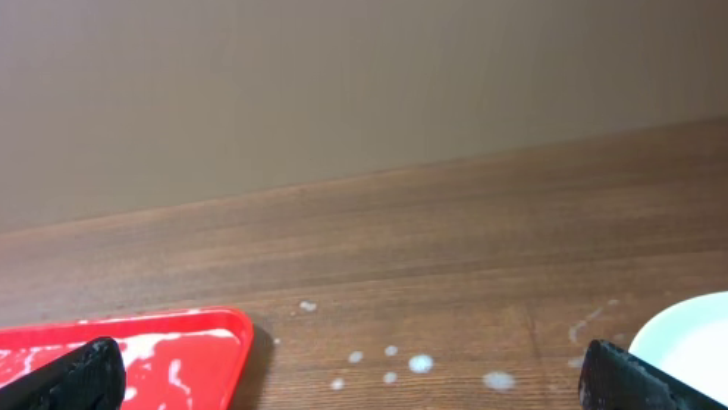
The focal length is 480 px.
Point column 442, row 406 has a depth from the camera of 0.308 m.
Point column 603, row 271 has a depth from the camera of 0.388 m.
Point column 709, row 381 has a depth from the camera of 0.284 m.
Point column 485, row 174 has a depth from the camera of 0.578 m.
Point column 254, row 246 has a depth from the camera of 0.529 m.
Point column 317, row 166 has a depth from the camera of 0.640 m.
